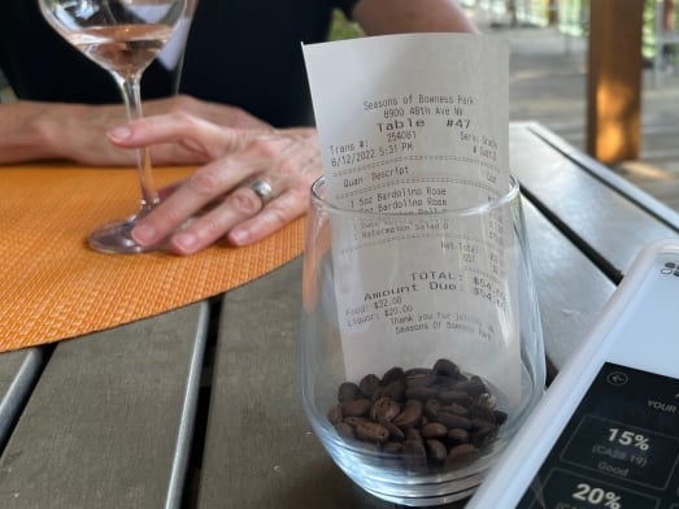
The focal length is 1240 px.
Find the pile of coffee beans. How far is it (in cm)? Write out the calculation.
Pixel: (419, 416)
Edges: (330, 410), (504, 421)
Size in the image = sqrt((504 - 330)^2 + (421 - 410)^2) = 174 px
Physical size: about 6.3 cm
Depth = focal length * physical size / size in the image = 1240 * 6.3 / 174 = 44.9 cm
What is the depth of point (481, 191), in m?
0.459
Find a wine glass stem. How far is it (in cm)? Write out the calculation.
Pixel: (142, 152)
Edges: (129, 74), (149, 211)
Size in the image = sqrt((149 - 129)^2 + (211 - 74)^2) = 138 px
Physical size: about 7.9 cm
Depth = focal length * physical size / size in the image = 1240 * 7.9 / 138 = 71.0 cm
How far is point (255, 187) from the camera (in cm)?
75.3
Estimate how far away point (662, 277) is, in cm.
49.5
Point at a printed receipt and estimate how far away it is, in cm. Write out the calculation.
Pixel: (418, 169)
Edges: (400, 37), (431, 361)
Size in the image = sqrt((431 - 400)^2 + (361 - 37)^2) = 325 px
Physical size: about 11.9 cm
Depth = focal length * physical size / size in the image = 1240 * 11.9 / 325 = 45.4 cm
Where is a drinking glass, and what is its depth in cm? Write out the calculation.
Pixel: (419, 334)
Edges: (417, 505), (419, 183)
Size in the image = sqrt((419 - 417)^2 + (505 - 183)^2) = 322 px
Physical size: about 11.9 cm
Depth = focal length * physical size / size in the image = 1240 * 11.9 / 322 = 45.8 cm
